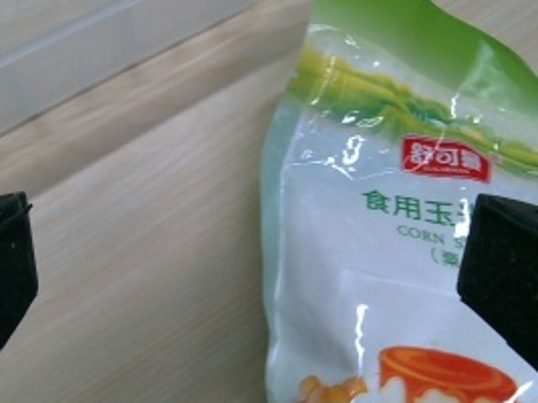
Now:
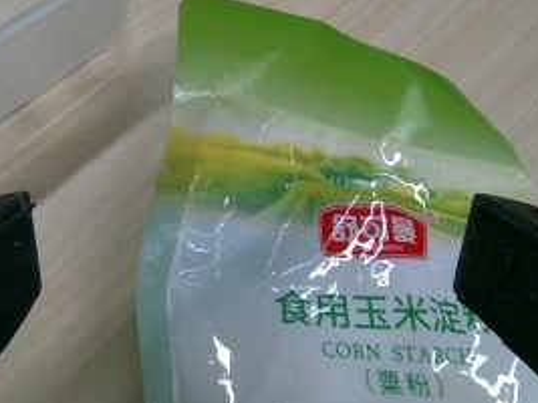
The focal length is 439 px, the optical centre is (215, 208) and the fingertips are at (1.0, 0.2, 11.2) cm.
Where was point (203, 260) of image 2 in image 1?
[310, 155]
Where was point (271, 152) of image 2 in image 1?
[371, 79]
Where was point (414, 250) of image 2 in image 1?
[478, 175]
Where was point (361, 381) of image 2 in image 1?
[428, 254]
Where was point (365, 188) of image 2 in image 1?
[441, 128]
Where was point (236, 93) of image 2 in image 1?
[355, 32]
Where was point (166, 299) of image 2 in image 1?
[280, 178]
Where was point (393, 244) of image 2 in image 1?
[461, 169]
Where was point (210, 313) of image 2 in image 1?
[312, 192]
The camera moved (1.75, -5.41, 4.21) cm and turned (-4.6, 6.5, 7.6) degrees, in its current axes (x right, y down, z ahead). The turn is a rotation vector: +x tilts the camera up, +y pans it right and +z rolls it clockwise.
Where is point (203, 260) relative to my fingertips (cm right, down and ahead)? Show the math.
Match in image 1: (310, 155)
Lens distortion: small
Without the rotation = (310, 155) rotated by (4.6, -6.5, -7.6) degrees = (250, 111)
Parallax in y = 111 - 260 = -149 px
Pixels from centre = 111 - 208 = -97 px
Depth = (focal length × move down - pixels from centre × move ahead) / parallax = (439 × (-5.41) - (-97) × 4.21) / (-149) = (-2374.99 - (-408.37)) / (-149) = -1966.62 / (-149) = 13.2 cm
Right of the camera = (x - centre x) × depth / focal length = (203 - 215) × 13.2 / 439 = -0.4 cm
Down from the camera = (y - centre y) × depth / focal length = (260 - 208) × 13.2 / 439 = 1.6 cm
From the fingertips = (right, down, depth) - fingertips = (-0.4, 1.6, 13.2) - (1.0, 0.2, 11.2) = (-1.4, 1.4, 2.0) cm
Would the fingertips close on that exact spot? no
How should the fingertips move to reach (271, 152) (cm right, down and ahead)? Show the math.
Match in image 1: (371, 79)
Lens distortion: small
Without the rotation = (371, 79) rotated by (4.6, -6.5, -7.6) degrees = (300, 28)
Parallax in y = 28 - 152 = -124 px
Pixels from centre = 28 - 208 = -180 px
Depth = (focal length × move down - pixels from centre × move ahead) / parallax = (439 × (-5.41) - (-180) × 4.21) / (-124) = (-2374.99 - (-757.8)) / (-124) = -1617.19 / (-124) = 13.0 cm
Right of the camera = (x - centre x) × depth / focal length = (271 - 215) × 13.0 / 439 = 1.7 cm
Down from the camera = (y - centre y) × depth / focal length = (152 - 208) × 13.0 / 439 = -1.7 cm
From the fingertips = (right, down, depth) - fingertips = (1.7, -1.7, 13.0) - (1.0, 0.2, 11.2) = (0.7, -1.9, 1.8) cm
Would the fingertips close on that exact spot? no
